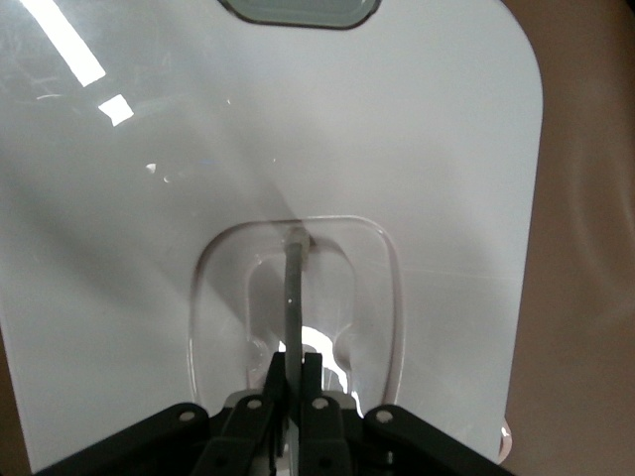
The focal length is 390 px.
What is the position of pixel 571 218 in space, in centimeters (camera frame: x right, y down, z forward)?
(35.2, -3.3, 53.3)

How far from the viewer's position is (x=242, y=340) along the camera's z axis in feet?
0.60

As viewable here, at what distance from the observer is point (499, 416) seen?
0.670 ft

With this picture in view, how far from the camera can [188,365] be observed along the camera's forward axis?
0.18 meters

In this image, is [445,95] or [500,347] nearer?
[445,95]

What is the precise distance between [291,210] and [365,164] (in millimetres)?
40

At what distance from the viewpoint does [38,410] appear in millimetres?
164

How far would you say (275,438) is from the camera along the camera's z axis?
0.12 m

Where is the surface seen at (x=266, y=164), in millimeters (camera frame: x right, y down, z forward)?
(-23, -34, 166)

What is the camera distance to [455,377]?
200mm

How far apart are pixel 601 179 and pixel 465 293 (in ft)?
1.50

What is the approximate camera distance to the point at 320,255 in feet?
0.60

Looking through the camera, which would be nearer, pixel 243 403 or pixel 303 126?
pixel 243 403

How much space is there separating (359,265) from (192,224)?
7.9cm

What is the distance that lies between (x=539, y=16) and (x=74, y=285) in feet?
1.72

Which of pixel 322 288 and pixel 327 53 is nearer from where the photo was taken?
pixel 327 53

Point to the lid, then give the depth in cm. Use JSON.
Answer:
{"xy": [298, 128], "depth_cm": 16.3}

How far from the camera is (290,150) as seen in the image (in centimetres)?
16.6
